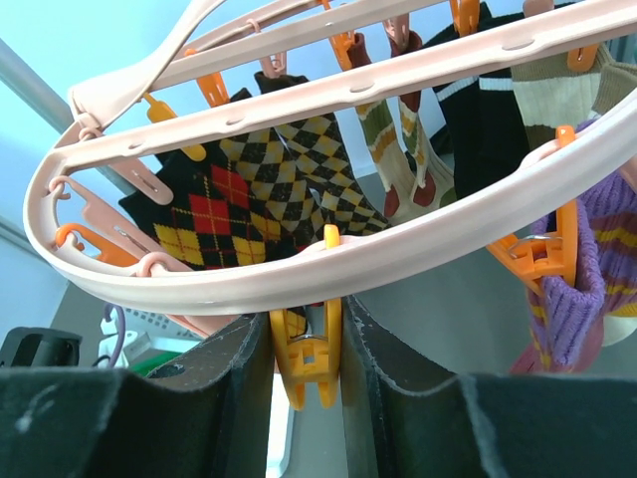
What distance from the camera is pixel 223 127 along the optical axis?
0.666 feet

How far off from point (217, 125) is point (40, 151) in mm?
698

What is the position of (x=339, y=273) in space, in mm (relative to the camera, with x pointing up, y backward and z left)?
(-9, -108, -6)

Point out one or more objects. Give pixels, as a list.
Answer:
- orange clip [309,363]
- purple striped sock [587,269]

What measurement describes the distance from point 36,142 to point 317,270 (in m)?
0.804

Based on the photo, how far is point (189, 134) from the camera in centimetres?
20.8

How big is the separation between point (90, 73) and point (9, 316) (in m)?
0.604

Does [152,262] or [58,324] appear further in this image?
[58,324]

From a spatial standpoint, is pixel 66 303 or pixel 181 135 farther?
pixel 66 303

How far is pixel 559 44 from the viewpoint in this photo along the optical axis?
162mm

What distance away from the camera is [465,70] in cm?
17.2

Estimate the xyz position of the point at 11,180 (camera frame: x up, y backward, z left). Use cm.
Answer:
(12.3, -77.2, 61.5)

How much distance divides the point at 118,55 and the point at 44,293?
2.162 ft

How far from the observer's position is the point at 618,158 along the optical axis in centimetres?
10.7

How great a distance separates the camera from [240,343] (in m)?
0.090

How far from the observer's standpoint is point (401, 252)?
0.106m

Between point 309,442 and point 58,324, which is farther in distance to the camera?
point 58,324

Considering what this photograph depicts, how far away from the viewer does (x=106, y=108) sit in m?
0.253
